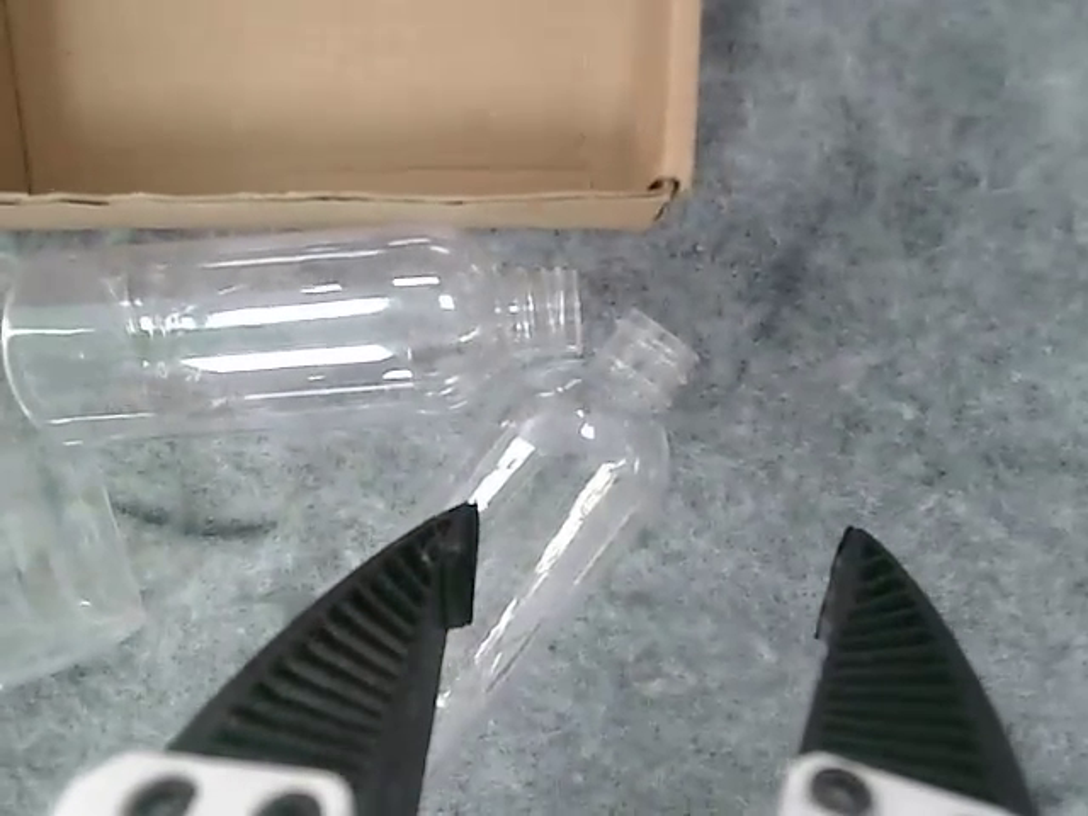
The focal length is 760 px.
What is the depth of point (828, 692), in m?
0.092
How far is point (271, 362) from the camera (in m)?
0.184
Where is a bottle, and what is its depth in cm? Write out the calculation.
Location: (572, 475)
Endpoints: (460, 473), (591, 583)
Apparent size = √((591 − 460)² + (583 − 473)²) = 171 px
True size ≈ 4.2 cm
Depth = focal length × true size ÷ apparent size = 760 × 4.2 ÷ 171 = 18.7 cm
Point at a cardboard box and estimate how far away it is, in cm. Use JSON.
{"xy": [153, 111], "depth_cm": 18.2}
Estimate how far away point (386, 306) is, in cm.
18.1
